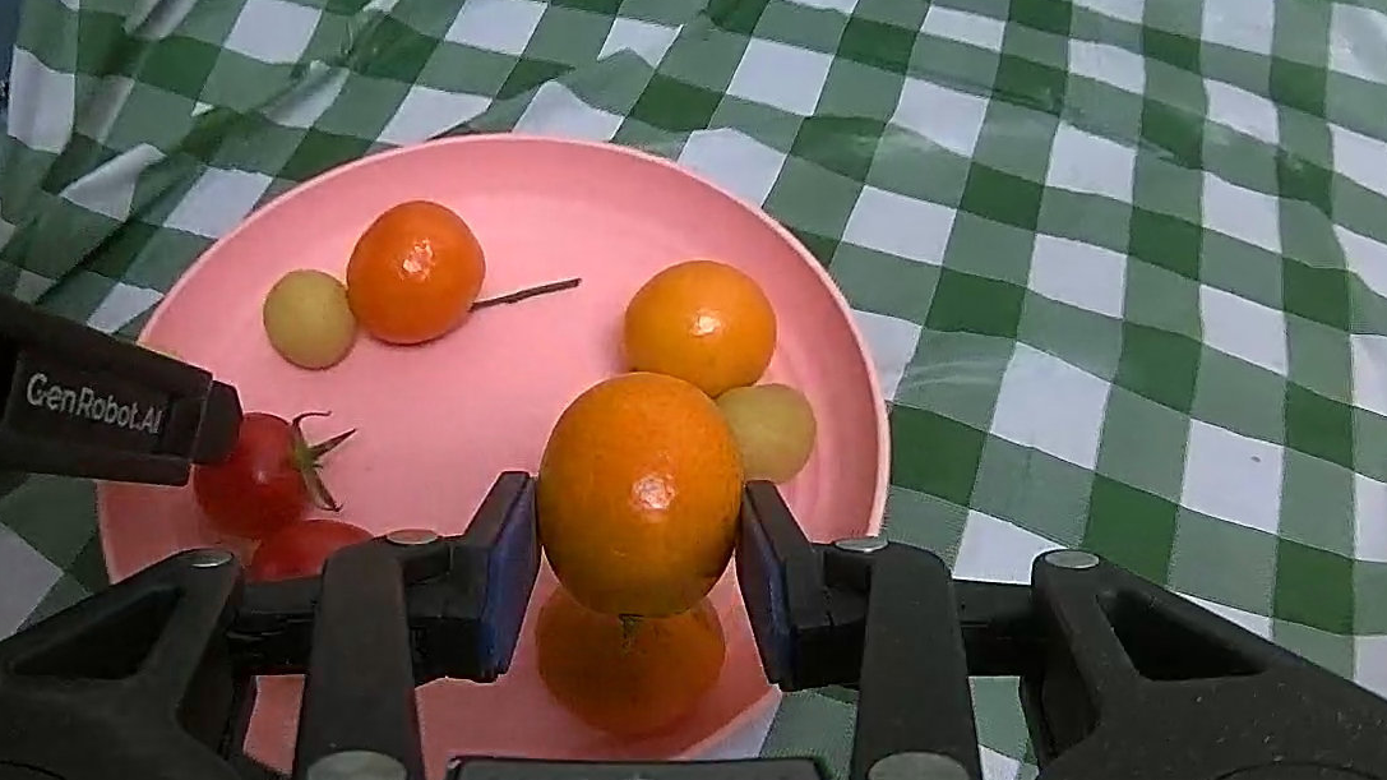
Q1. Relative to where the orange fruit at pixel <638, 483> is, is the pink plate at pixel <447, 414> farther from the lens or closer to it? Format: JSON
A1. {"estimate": "farther"}

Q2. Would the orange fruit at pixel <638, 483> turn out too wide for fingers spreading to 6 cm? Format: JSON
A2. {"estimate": false}

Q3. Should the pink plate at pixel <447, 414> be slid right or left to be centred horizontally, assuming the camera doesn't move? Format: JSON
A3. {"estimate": "right"}

